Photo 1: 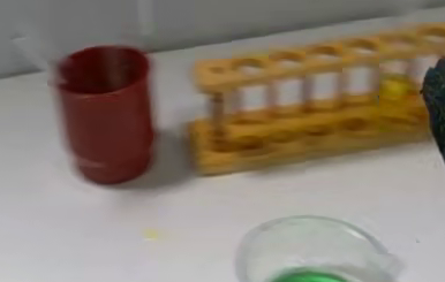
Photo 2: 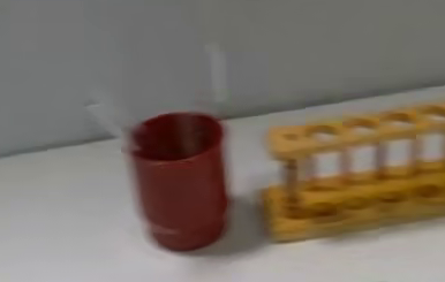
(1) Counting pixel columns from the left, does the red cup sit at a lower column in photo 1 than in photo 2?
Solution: yes
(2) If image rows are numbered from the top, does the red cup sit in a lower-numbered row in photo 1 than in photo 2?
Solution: yes
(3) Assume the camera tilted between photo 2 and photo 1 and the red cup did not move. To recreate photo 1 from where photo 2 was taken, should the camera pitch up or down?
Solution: down
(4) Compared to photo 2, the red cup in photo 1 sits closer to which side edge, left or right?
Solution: left
